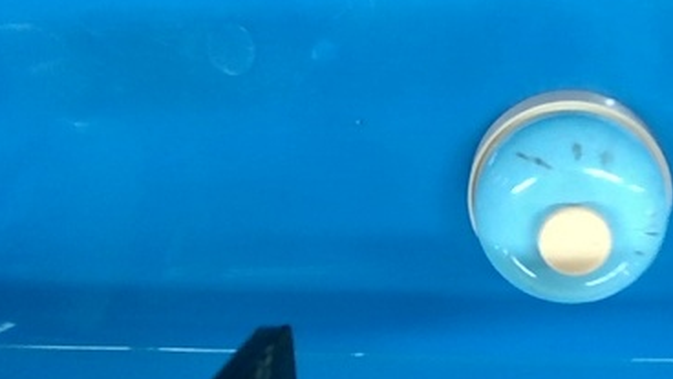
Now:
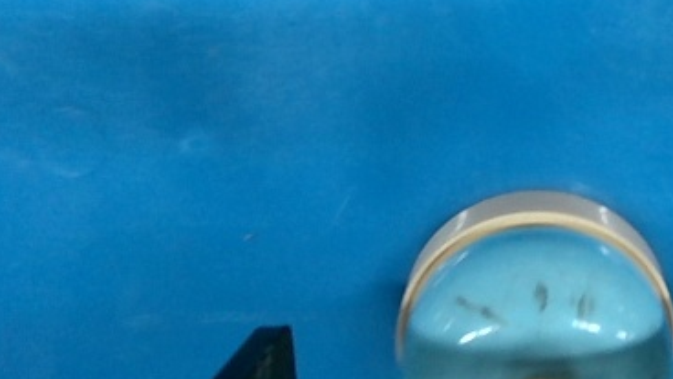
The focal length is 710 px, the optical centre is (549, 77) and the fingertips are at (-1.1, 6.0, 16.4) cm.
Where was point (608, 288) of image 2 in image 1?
[622, 148]
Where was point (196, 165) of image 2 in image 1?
[323, 67]
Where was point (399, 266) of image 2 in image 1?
[469, 144]
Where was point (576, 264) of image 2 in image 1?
[601, 132]
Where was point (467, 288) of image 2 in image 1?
[524, 146]
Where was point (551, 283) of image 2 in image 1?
[583, 143]
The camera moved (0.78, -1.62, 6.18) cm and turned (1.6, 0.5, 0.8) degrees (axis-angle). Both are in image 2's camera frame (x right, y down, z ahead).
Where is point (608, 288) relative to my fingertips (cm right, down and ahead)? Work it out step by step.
In image 1: (622, 148)
Lens distortion: small
Corrected for the turn = (622, 148) rotated by (-1.6, -0.5, -0.8) degrees = (617, 167)
Shift in y = 167 - 288 = -121 px
Pixels from centre = 167 - 77 = 90 px
Depth = (focal length · move down - pixels from centre · move ahead) / shift = (710 · (-1.62) - 90 · 6.18) / (-121) = (-1150.2 - 556.2) / (-121) = -1706.4 / (-121) = 14.1 cm
Right of the camera = (x - centre x) · depth / focal length = (608 - 549) · 14.1 / 710 = 1.2 cm
Down from the camera = (y - centre y) · depth / focal length = (288 - 77) · 14.1 / 710 = 4.2 cm
Offset = (right, down, depth) - fingertips = (1.2, 4.2, 14.1) - (-1.1, 6.0, 16.4) = (2.3, -1.8, -2.3) cm
Between the fingers? no
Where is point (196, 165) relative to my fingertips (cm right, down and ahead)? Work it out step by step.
In image 1: (323, 67)
Lens distortion: small
Corrected for the turn = (323, 67) rotated by (-1.6, -0.5, -0.8) degrees = (316, 90)
Shift in x = 316 - 196 = 120 px
Pixels from centre = 316 - 549 = -233 px
Depth = (focal length · move right - pixels from centre · move ahead) / shift = (710 · 0.78 - (-233) · 6.18) / 120 = (553.8 - (-1439.94)) / 120 = 1993.74 / 120 = 16.6 cm
Right of the camera = (x - centre x) · depth / focal length = (196 - 549) · 16.6 / 710 = -8.3 cm
Down from the camera = (y - centre y) · depth / focal length = (165 - 77) · 16.6 / 710 = 2.1 cm
Offset = (right, down, depth) - fingertips = (-8.3, 2.1, 16.6) - (-1.1, 6.0, 16.4) = (-7.2, -3.9, 0.2) cm
Between the fingers? no
